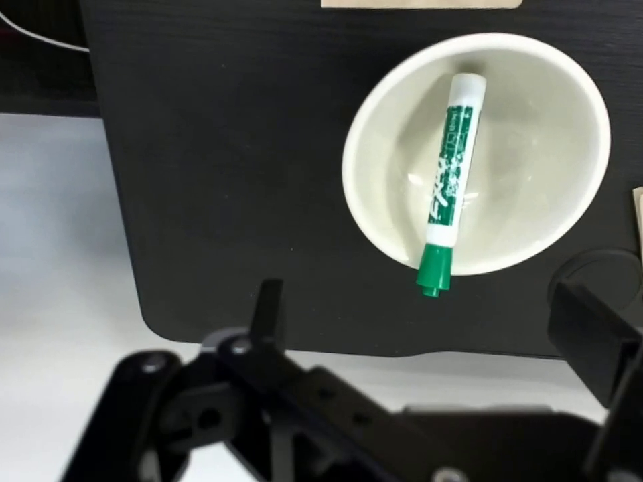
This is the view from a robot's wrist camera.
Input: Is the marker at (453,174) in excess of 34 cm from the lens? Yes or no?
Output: No
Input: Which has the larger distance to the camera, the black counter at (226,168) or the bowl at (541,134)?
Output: The black counter
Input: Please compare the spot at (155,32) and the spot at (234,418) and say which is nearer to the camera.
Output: The spot at (234,418)
